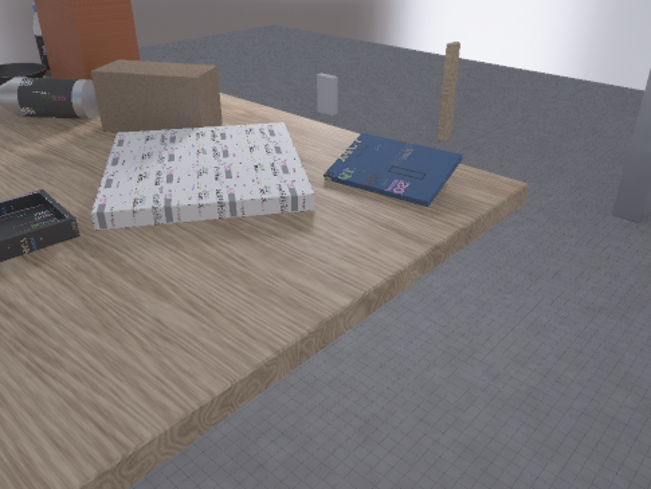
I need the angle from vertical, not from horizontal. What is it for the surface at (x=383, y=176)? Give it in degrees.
74

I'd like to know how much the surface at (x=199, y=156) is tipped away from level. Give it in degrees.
0

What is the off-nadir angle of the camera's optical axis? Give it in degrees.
60

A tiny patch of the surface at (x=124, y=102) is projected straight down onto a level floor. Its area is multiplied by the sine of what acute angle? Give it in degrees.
0

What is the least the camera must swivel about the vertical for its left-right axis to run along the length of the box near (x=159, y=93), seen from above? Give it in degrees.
13

